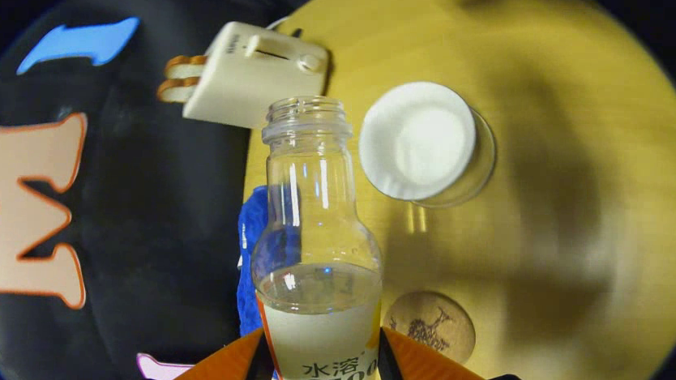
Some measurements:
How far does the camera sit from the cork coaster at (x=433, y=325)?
16.3 centimeters from the camera.
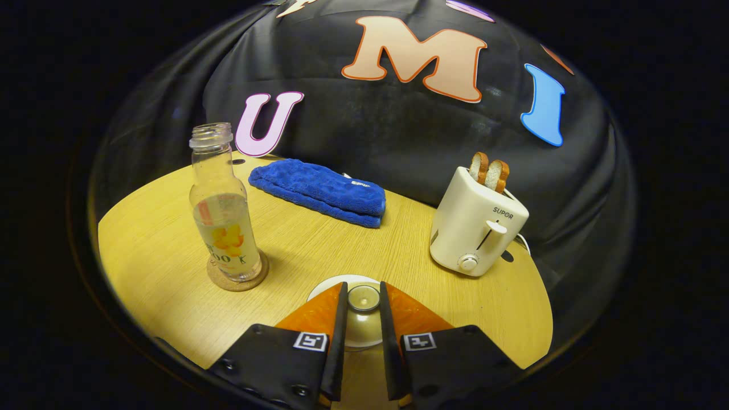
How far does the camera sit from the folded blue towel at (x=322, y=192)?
38.4 centimeters from the camera.
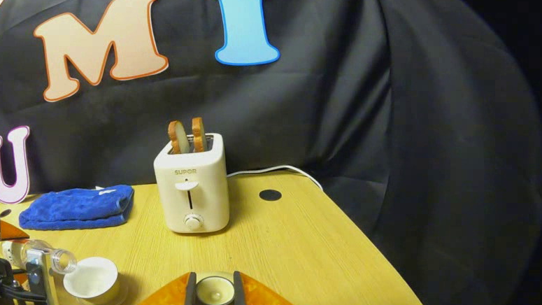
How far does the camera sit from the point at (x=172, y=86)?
53.7 centimeters from the camera.
